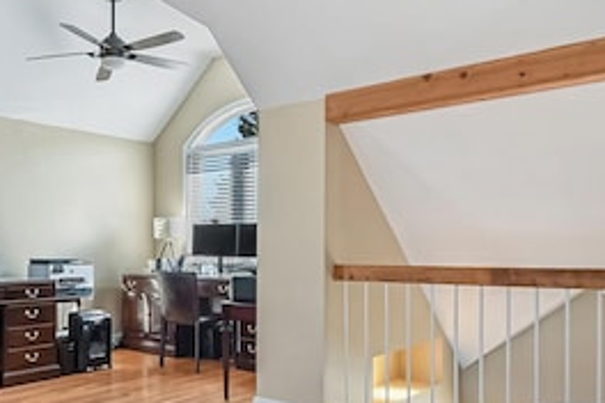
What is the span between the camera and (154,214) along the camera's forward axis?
6608mm

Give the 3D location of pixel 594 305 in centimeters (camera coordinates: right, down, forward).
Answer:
(206, 78, 490)

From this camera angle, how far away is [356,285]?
3821 millimetres

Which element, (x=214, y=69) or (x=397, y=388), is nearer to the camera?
(x=397, y=388)

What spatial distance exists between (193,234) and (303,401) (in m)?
2.37

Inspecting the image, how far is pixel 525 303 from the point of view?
4.56 metres

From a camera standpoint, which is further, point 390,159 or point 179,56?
point 179,56

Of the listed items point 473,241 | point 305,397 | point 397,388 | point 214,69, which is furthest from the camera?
point 214,69

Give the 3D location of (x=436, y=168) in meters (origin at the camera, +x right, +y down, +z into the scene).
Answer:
(0.74, -0.18, 3.82)

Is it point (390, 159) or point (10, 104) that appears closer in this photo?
point (390, 159)

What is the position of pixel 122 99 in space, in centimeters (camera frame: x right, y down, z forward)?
(-179, -100, 585)

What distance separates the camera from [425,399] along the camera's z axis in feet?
16.9

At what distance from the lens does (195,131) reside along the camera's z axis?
6.37 metres

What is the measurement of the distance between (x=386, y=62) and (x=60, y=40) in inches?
115

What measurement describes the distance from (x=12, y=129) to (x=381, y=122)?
3416 millimetres

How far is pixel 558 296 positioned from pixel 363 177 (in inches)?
68.2

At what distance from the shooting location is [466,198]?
12.9ft

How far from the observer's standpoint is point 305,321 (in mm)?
3627

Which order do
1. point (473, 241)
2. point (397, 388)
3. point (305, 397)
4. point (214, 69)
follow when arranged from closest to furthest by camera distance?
1. point (305, 397)
2. point (473, 241)
3. point (397, 388)
4. point (214, 69)

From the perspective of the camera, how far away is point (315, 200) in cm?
365

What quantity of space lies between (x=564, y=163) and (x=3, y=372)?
3.92 meters

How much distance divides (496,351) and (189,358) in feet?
8.59

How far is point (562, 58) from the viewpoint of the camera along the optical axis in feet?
9.76
